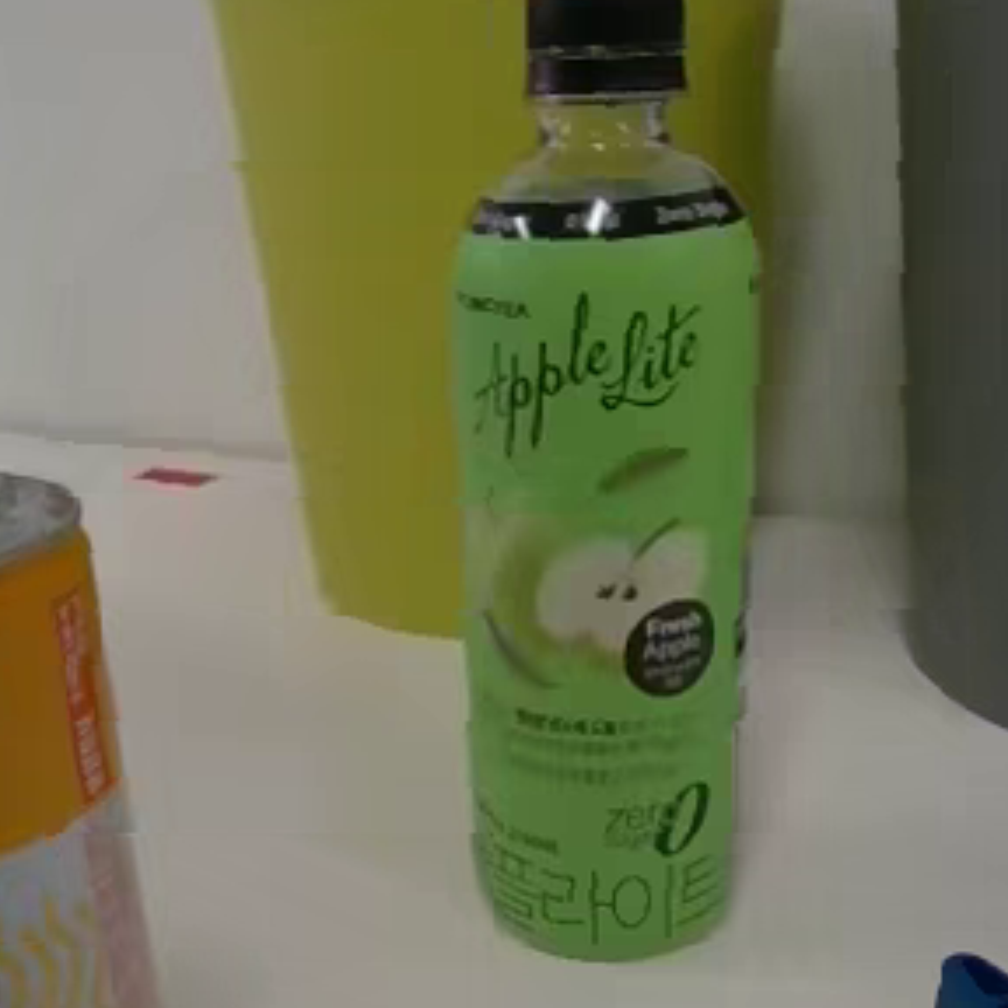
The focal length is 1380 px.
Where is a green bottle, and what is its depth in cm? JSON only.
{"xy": [600, 544], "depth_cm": 27.3}
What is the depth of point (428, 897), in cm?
34.3
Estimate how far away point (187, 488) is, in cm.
67.2
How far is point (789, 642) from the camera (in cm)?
47.5
